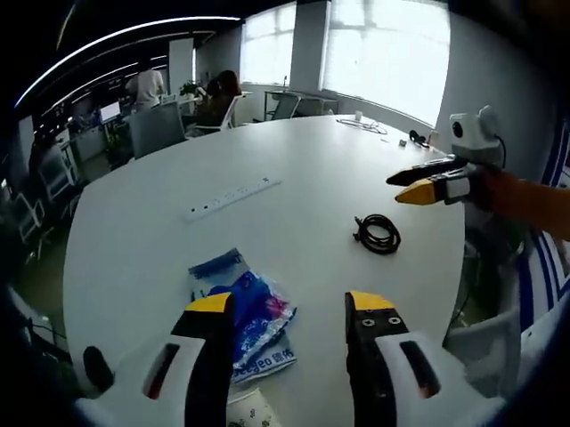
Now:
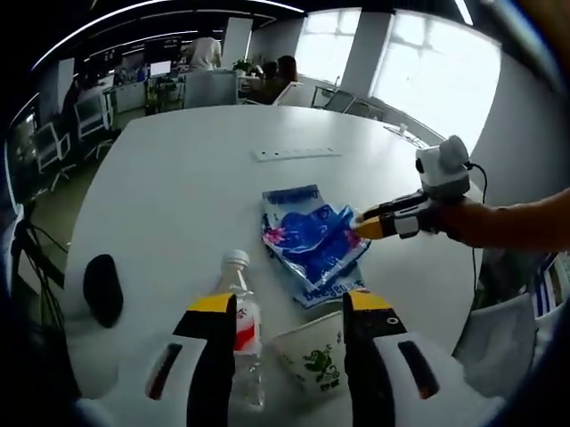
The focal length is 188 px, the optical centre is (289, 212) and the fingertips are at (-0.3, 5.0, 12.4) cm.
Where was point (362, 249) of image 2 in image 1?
[288, 317]
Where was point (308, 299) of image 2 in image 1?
[235, 375]
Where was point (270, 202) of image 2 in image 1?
[196, 277]
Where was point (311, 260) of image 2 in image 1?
[233, 338]
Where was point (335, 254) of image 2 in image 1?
[256, 330]
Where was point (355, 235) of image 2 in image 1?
[280, 302]
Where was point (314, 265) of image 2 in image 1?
[236, 343]
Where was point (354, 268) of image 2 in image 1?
[282, 336]
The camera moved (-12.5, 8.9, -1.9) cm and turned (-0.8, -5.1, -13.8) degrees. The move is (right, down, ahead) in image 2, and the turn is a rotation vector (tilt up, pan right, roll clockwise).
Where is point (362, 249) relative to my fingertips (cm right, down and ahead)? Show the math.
Match in image 1: (288, 317)
Lens distortion: too large to triangulate
Depth ~ 25.3 cm
Right of the camera ~ 10.5 cm
Down from the camera ~ 5.4 cm
Offset = (right, down, depth) - fingertips = (10.5, 5.4, 25.3) - (-0.3, 5.0, 12.4) = (10.8, 0.4, 12.9) cm
If I closed now, would that point be between the fingertips? no
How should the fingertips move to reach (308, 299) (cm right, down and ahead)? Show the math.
Match in image 1: (235, 375)
Lens distortion: too large to triangulate
Depth ~ 19.5 cm
Right of the camera ~ 2.1 cm
Down from the camera ~ 9.8 cm
Offset = (right, down, depth) - fingertips = (2.1, 9.8, 19.5) - (-0.3, 5.0, 12.4) = (2.4, 4.8, 7.1) cm
If I closed now, would that point be between the fingertips? no
